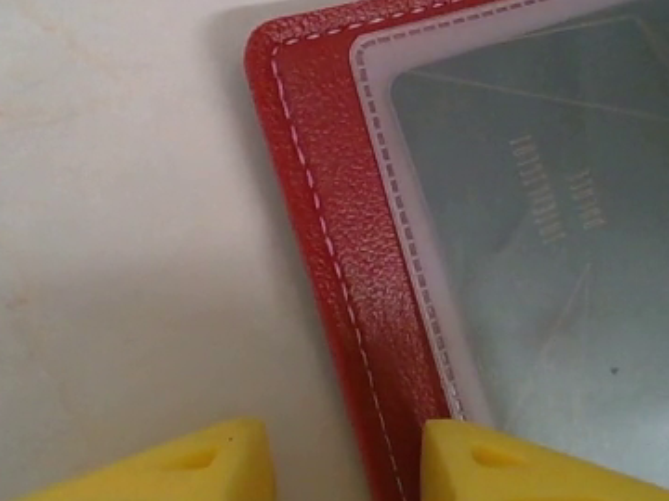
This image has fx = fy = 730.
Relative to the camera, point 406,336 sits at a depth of 9.5 centimeters.
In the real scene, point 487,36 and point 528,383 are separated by 4.7 centimeters, point to point.
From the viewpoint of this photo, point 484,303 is 9.8 centimeters away.
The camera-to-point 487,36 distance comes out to 9.7 centimeters.
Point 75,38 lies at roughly 8.9 centimeters from the camera.
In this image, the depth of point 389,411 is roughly 9.5 centimeters.
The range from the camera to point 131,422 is 9.2 centimeters.
